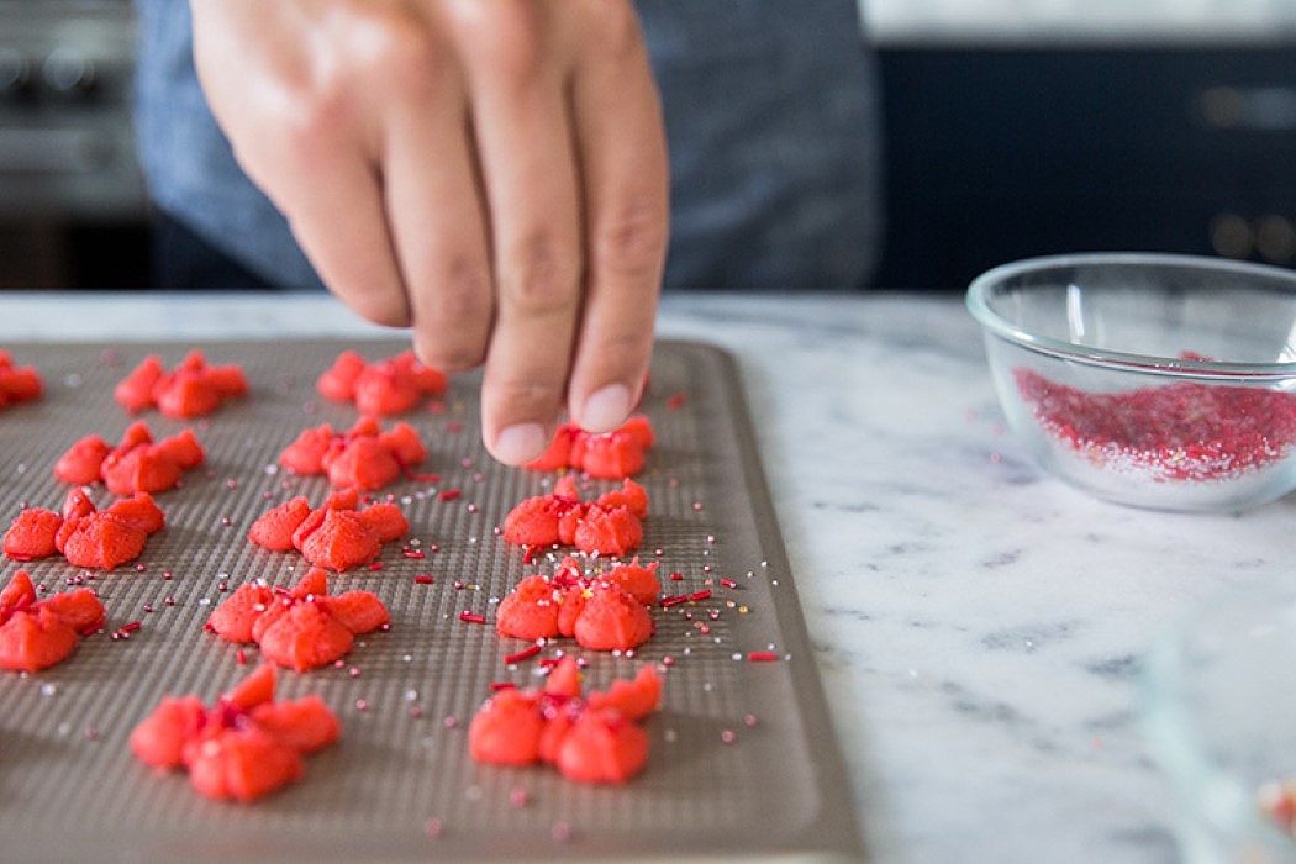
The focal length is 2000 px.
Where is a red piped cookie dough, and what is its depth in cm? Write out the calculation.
Pixel: (236, 738)
Edge pixels: (132, 747), (340, 728)
Span in the image = sqrt((340 - 132)^2 + (747 - 728)^2) = 209 px
True span ≈ 3.9 cm
Depth = focal length * true span / span in the image = 2000 * 3.9 / 209 = 37.3 cm
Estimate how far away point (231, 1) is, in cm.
34.9
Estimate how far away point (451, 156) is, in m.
0.347
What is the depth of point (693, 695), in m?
0.400
